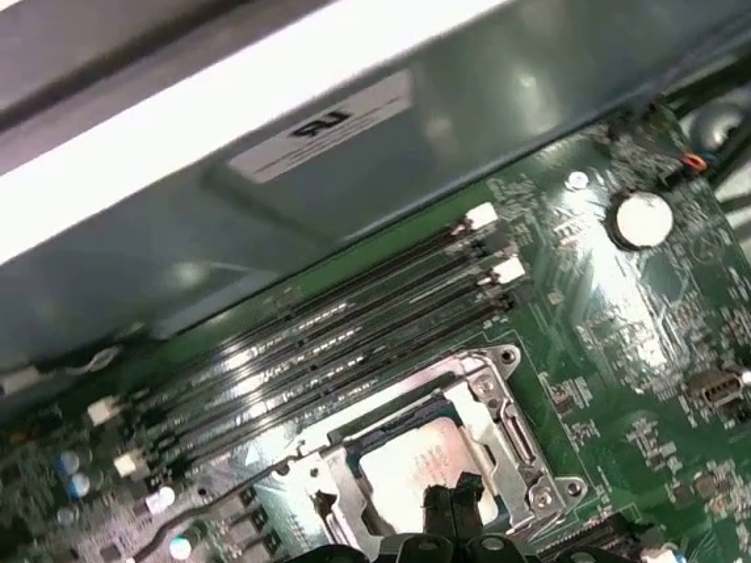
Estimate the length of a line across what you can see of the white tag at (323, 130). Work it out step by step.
True span ≈ 3.1 cm
Edge pixels: (241, 173), (410, 86)
Apparent span = √((410 − 241)² + (173 − 86)²) = 190 px
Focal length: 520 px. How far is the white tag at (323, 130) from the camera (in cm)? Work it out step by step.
Depth = focal length × true span ÷ apparent span = 520 × 3.1 ÷ 190 = 8.5 cm
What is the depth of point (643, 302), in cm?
19.4
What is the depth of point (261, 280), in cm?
18.7
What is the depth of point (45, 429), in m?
0.20
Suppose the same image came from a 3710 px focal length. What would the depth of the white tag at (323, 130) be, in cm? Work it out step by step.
Depth = focal length × true span ÷ apparent span = 3710 × 3.1 ÷ 190 = 60.5 cm
